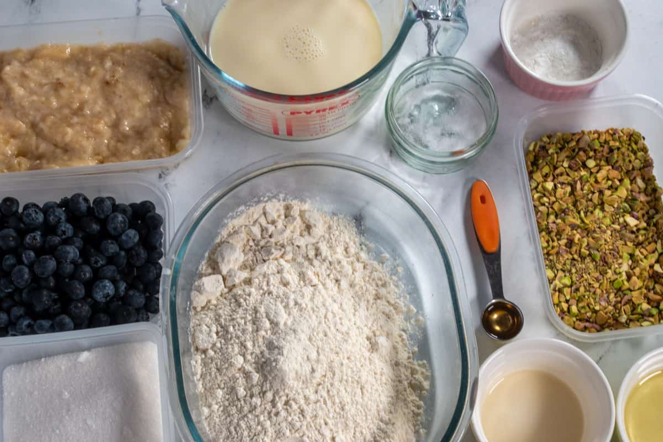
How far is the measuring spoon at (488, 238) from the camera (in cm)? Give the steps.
Edge pixels: (473, 182), (511, 339)
Real size across the view ≈ 9.7 cm
Size in pixels = √((511 - 473)² + (339 - 182)²) = 162 px
Focal length ≈ 910 px
Distance from the camera = focal length · real size / size in pixels = 910 · 9.7 / 162 = 54.5 cm
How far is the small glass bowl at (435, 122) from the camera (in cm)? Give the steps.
Edge pixels: (441, 56), (441, 174)
Real size across the view ≈ 7.5 cm
Size in pixels = 174 - 56 = 118 px
Distance from the camera = focal length · real size / size in pixels = 910 · 7.5 / 118 = 57.8 cm
